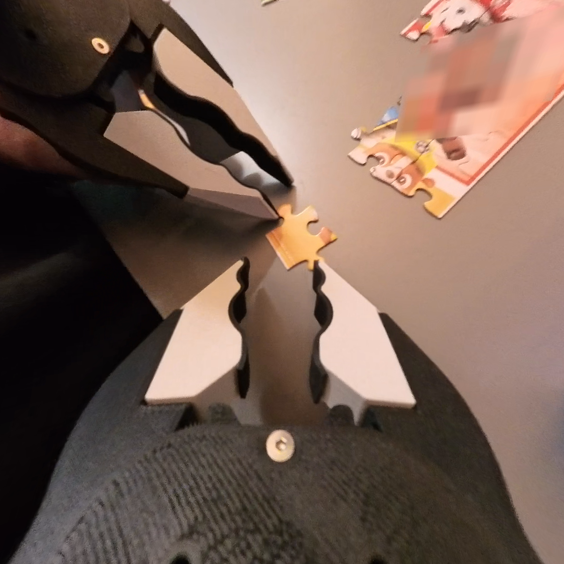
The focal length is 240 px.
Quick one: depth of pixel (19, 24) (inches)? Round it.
~4 in
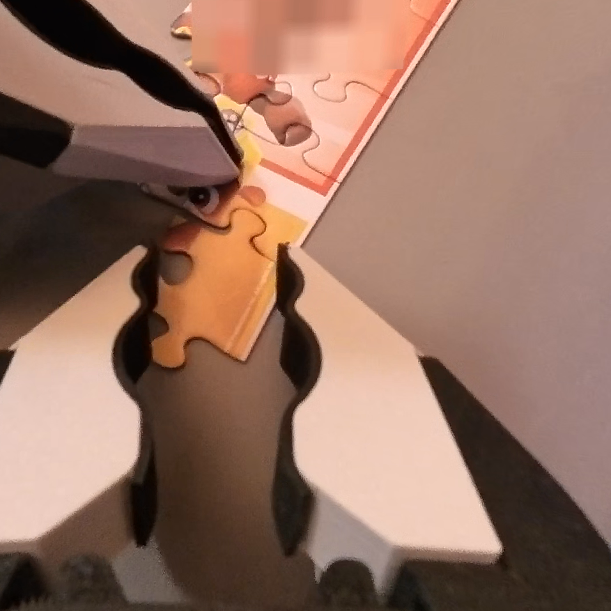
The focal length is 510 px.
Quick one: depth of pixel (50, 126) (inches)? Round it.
~4 in
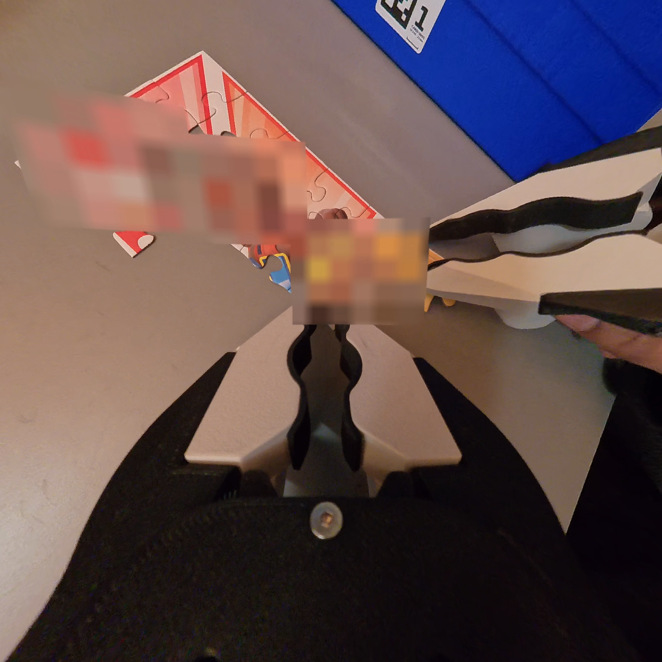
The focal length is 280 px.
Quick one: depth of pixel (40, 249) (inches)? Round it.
~5 in
